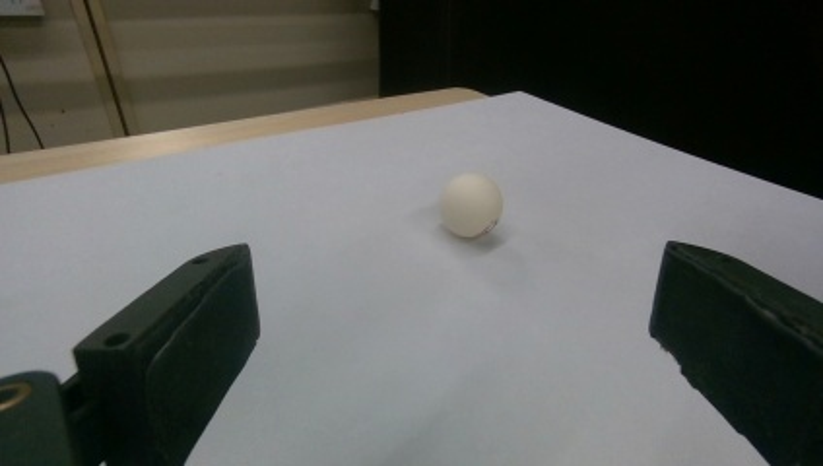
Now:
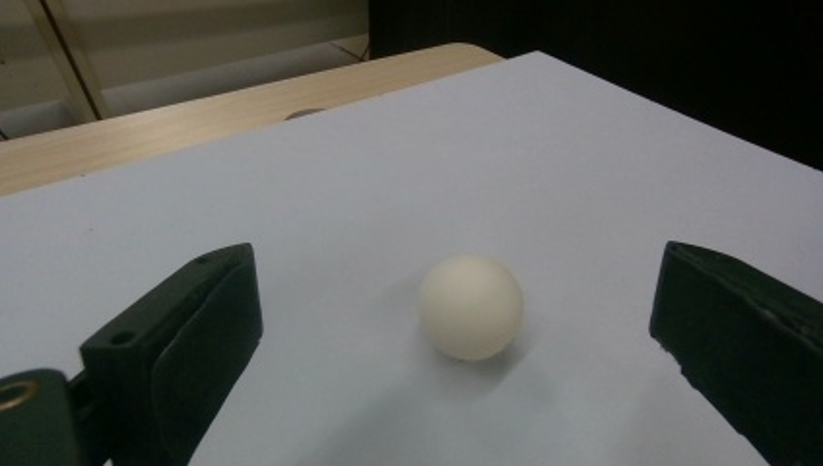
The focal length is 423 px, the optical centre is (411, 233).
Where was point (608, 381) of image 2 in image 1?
[555, 260]
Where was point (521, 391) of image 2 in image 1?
[499, 260]
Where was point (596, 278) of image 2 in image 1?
[552, 214]
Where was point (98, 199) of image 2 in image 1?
[217, 161]
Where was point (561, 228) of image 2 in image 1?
[530, 189]
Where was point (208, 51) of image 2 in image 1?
[236, 106]
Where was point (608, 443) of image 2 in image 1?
[553, 284]
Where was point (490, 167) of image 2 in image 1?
[481, 157]
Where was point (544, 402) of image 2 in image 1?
[514, 266]
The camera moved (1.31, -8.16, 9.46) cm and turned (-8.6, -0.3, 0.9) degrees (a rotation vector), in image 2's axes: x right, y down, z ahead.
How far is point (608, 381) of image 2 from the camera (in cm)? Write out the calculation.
Match in image 1: (555, 260)
Lens distortion: small
With the camera's turn undone = (555, 260) rotated by (8.6, 0.3, -0.9) degrees = (558, 194)
Shift in y = 194 - 381 = -187 px
Pixels from centre = 194 - 233 = -39 px
Depth = (focal length * move down - pixels from centre * move ahead) / shift = (423 * (-8.16) - (-39) * 9.46) / (-187) = (-3451.68 - (-368.94)) / (-187) = -3082.74 / (-187) = 16.5 cm
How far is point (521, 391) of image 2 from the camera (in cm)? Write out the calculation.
Match in image 1: (499, 260)
Lens distortion: small
With the camera's turn undone = (499, 260) rotated by (8.6, 0.3, -0.9) degrees = (501, 195)
Shift in y = 195 - 391 = -196 px
Pixels from centre = 195 - 233 = -38 px
Depth = (focal length * move down - pixels from centre * move ahead) / shift = (423 * (-8.16) - (-38) * 9.46) / (-196) = (-3451.68 - (-359.48)) / (-196) = -3092.2 / (-196) = 15.8 cm
